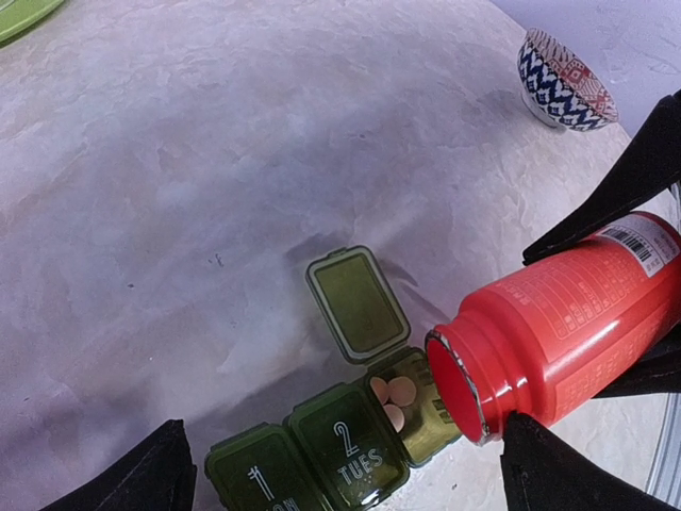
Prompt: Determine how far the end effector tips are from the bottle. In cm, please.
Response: That's about 5.9 centimeters.

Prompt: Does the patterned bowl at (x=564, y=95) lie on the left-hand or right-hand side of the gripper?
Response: Easy: right.

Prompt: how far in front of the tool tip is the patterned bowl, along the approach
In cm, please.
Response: Still 21.3 centimeters.

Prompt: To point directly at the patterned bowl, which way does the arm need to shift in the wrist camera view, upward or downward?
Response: Up in the wrist-cam view.

